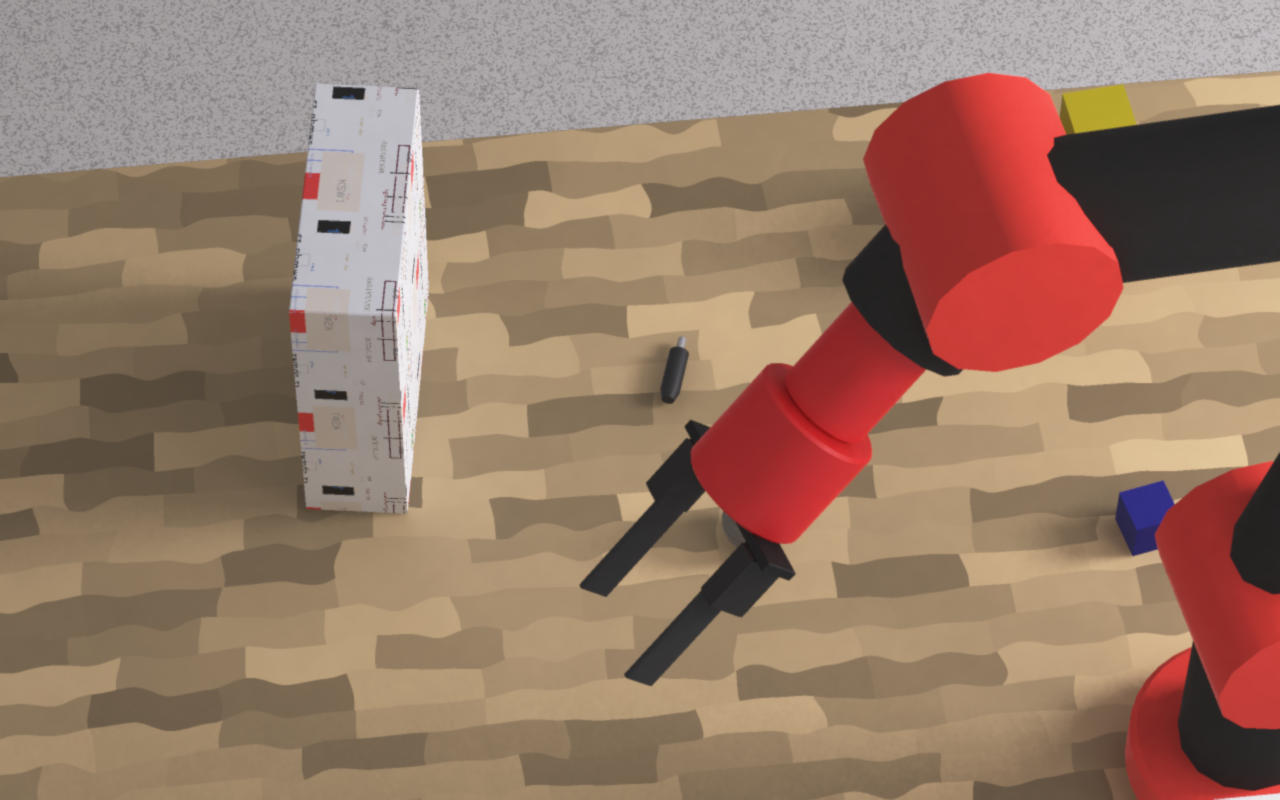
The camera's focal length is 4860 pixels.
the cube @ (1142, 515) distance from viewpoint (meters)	2.88
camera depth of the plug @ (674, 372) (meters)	2.96
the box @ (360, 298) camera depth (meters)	2.76
